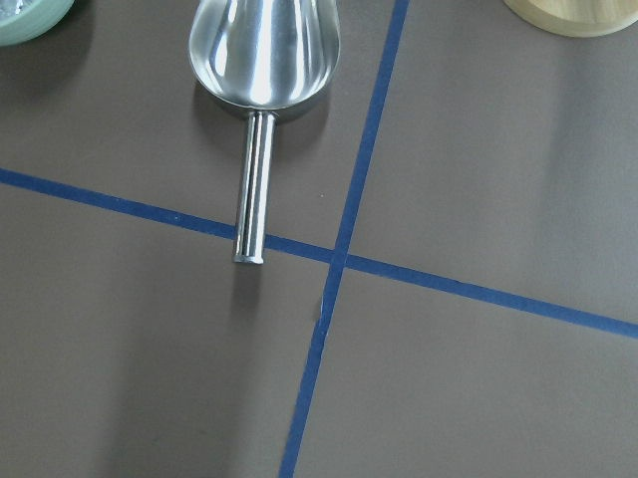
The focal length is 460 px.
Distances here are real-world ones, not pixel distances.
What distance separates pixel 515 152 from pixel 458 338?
14.2cm

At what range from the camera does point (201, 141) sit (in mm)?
329

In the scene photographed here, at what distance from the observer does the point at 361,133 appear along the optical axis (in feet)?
1.097

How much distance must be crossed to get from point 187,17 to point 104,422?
0.292 m

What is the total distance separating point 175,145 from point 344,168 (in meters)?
0.121

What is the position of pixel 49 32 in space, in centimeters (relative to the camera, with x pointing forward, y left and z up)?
(33.1, 19.5, 14.8)

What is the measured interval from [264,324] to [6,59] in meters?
0.265

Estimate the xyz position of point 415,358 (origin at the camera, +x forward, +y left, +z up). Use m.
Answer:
(0.324, -0.067, -0.086)

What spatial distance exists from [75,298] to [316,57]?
23.4cm

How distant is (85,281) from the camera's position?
0.319 meters

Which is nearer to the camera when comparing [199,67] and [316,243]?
[199,67]

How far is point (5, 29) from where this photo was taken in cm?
27.8

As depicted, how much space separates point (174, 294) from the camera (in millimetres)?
321

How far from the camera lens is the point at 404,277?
328 millimetres

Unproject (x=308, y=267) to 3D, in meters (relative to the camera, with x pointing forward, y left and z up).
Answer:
(0.326, 0.008, -0.021)

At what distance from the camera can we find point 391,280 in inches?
12.89

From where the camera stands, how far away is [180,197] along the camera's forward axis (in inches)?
12.83

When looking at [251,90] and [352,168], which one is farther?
[352,168]

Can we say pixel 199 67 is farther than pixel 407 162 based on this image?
No

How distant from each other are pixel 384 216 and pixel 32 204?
0.247 meters

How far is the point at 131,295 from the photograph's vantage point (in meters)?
0.320
